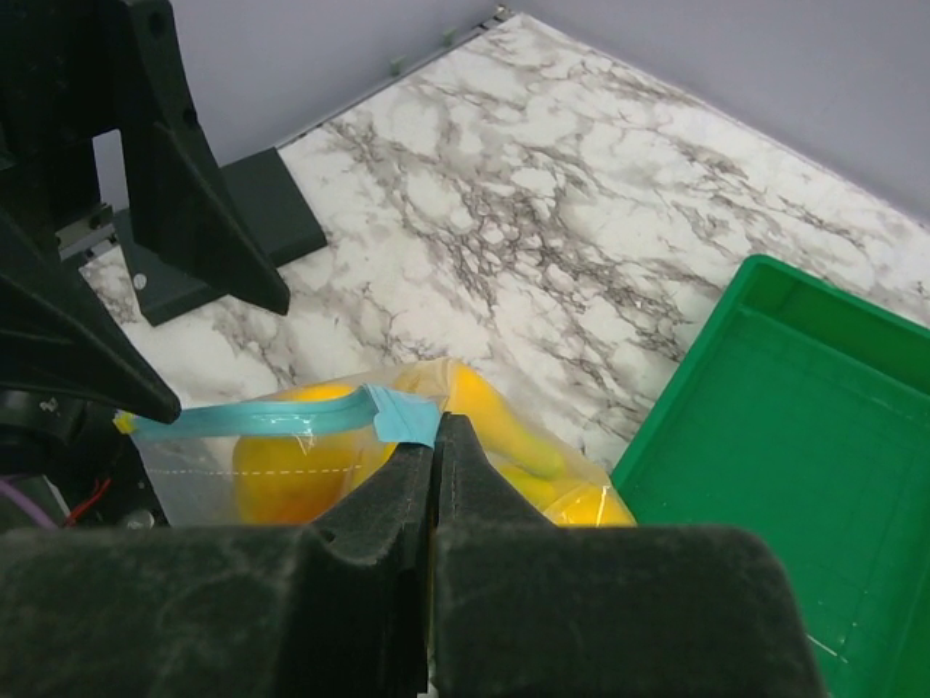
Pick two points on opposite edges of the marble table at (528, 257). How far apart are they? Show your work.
Real span ≈ 71.0 cm
Opposite edges: (201, 404), (779, 146)
Span in the image = √((779 − 201)² + (404 − 146)²) = 633 px
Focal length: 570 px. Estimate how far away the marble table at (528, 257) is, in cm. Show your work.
Depth = focal length × real span / span in the image = 570 × 71.0 / 633 = 63.9 cm
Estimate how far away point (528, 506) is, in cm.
8.6
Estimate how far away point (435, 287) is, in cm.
59.3
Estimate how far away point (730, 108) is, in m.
0.717
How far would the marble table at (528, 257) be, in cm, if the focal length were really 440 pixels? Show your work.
Depth = focal length × real span / span in the image = 440 × 71.0 / 633 = 49.4 cm
